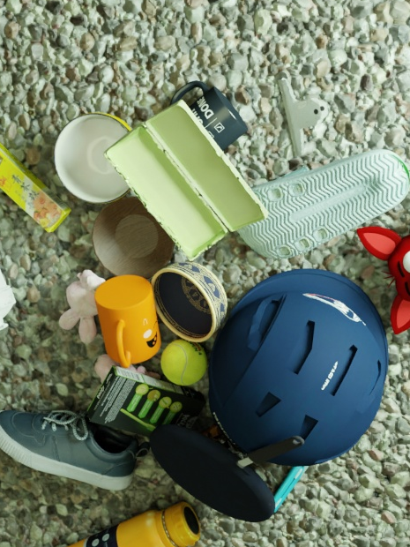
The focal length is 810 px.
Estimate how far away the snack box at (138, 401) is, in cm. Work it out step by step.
Edges: (97, 392), (196, 422)
True span across the line of sight ≈ 14.6 cm
Span in the image = √((196 − 97)² + (422 − 392)²) = 103 px
Distance = focal length × true span ÷ span in the image = 810 × 14.6 ÷ 103 = 114.8 cm
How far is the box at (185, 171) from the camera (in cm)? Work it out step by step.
Edges: (139, 125), (223, 237)
True span across the line of sight ≈ 17.8 cm
Span in the image = √((223 − 139)² + (237 − 125)²) = 140 px
Distance = focal length × true span ÷ span in the image = 810 × 17.8 ÷ 140 = 103.0 cm
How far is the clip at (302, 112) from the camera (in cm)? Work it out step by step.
Edges: (283, 77), (298, 158)
True span across the line of sight ≈ 10.5 cm
Span in the image = √((298 − 283)² + (158 − 77)²) = 82 px
Distance = focal length × true span ÷ span in the image = 810 × 10.5 ÷ 82 = 103.7 cm
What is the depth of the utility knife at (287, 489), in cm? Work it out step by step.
Edges: (303, 466), (274, 509)
True span across the line of sight ≈ 7.6 cm
Span in the image = √((303 − 274)² + (509 − 466)²) = 52 px
Distance = focal length × true span ÷ span in the image = 810 × 7.6 ÷ 52 = 118.4 cm
